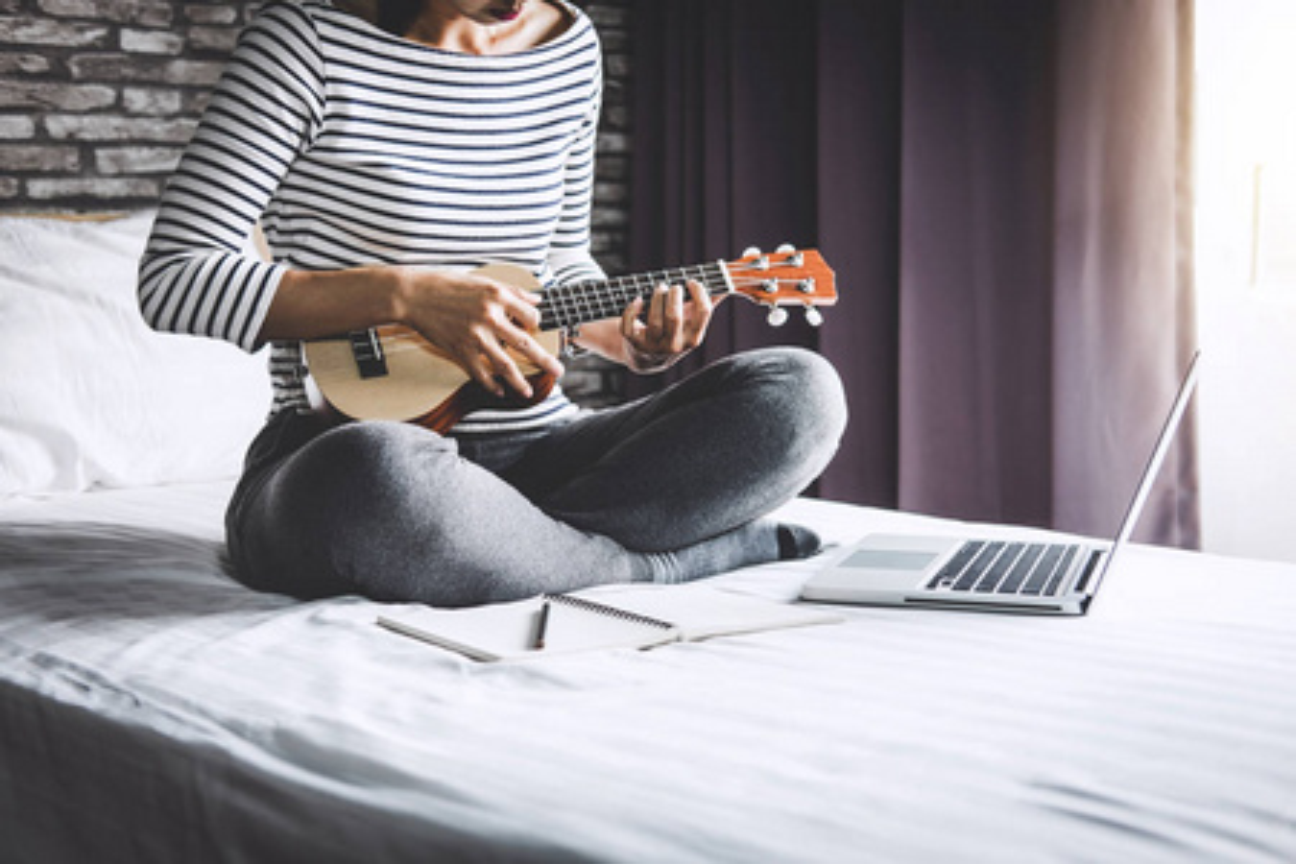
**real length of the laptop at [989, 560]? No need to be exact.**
1 ft

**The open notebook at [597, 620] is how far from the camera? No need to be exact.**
6 ft

